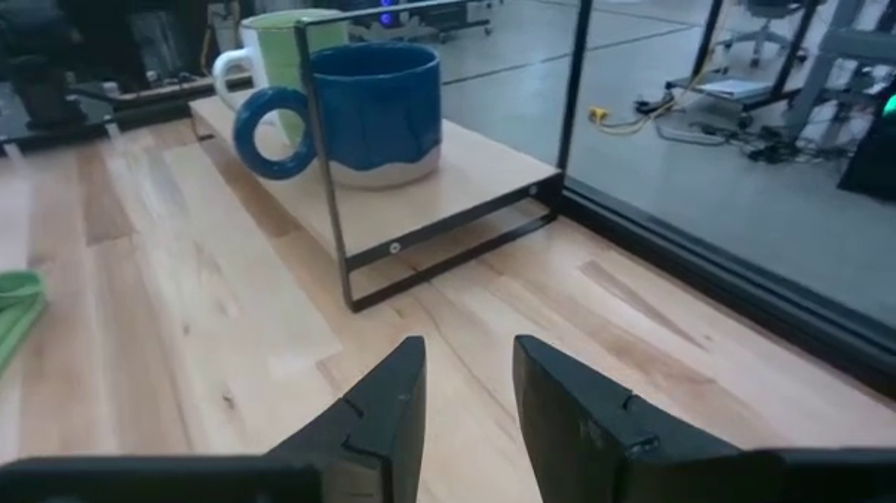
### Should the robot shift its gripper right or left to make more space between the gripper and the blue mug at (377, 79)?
Right.

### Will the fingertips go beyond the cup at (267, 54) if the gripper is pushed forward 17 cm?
Nope.

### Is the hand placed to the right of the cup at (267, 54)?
Yep.

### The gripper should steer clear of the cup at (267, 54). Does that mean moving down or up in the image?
Down.

